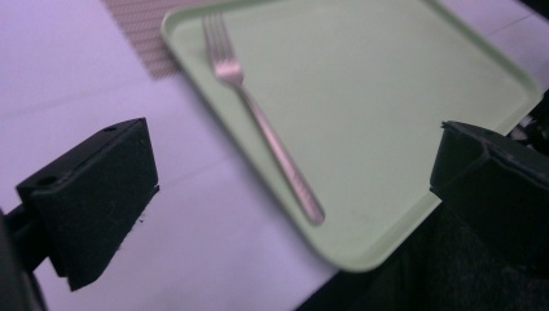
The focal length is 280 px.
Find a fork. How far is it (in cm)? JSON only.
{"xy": [225, 64], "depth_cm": 24.8}
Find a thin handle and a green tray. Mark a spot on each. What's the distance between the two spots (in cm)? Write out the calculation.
Thin handle: at (310, 204), depth ≈ 20.0 cm
Green tray: at (370, 69), depth ≈ 29.5 cm
Difference in the image plane ≈ 14.6 cm
Depth difference = 29.5 − 20.0 = 9.5 cm
Distance = √(difference in the image plane² + depth difference²) = √(14.6² + 9.5²) = 17.4 cm
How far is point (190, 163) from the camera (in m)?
0.195
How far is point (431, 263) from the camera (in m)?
0.251
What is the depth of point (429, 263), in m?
0.252
